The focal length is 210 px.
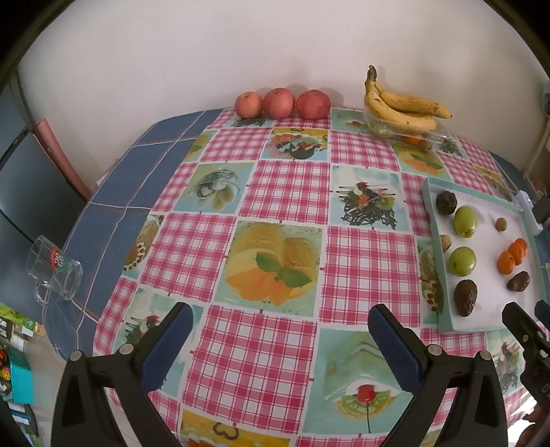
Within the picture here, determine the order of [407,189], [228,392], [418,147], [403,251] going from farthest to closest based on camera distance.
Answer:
1. [418,147]
2. [407,189]
3. [403,251]
4. [228,392]

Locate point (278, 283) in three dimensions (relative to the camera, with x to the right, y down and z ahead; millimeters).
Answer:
(0, 47, 236)

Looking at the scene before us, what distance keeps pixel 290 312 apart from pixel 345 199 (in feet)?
0.578

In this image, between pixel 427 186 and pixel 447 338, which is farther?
pixel 427 186

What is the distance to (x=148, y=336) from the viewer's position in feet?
0.226

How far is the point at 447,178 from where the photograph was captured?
28.7 cm

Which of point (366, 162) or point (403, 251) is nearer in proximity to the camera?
point (403, 251)

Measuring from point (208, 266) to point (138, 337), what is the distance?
0.135 meters

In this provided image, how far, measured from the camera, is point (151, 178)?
1.217 feet

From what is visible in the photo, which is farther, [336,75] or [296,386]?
[336,75]

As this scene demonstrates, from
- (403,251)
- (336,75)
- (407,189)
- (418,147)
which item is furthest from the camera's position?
(336,75)

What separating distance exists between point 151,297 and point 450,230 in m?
0.435

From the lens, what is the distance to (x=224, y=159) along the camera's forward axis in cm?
36.2

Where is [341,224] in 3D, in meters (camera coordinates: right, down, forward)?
(0.082, -0.024, 0.268)

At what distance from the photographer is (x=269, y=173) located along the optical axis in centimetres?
33.0

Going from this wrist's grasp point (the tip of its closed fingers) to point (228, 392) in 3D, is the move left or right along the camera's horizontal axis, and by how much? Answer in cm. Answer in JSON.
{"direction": "left", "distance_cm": 5.1}

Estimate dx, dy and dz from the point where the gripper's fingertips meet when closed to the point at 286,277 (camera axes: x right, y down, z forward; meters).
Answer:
(0.009, 0.006, 0.108)

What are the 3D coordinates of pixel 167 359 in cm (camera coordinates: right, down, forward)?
(-4.8, 5.0, 7.1)

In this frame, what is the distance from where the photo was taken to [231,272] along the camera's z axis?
0.813ft

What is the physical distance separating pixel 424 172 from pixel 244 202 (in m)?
0.315

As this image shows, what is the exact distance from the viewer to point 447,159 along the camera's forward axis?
32.2cm

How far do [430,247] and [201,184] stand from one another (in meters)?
0.370

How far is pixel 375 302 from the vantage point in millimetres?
211

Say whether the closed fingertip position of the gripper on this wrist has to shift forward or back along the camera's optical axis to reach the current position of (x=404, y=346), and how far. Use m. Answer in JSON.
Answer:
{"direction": "back", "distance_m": 0.065}

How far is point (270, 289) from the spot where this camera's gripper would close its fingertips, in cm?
10.4

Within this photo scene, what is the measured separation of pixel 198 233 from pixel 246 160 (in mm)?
160

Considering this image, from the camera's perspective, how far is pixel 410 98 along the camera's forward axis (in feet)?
0.959
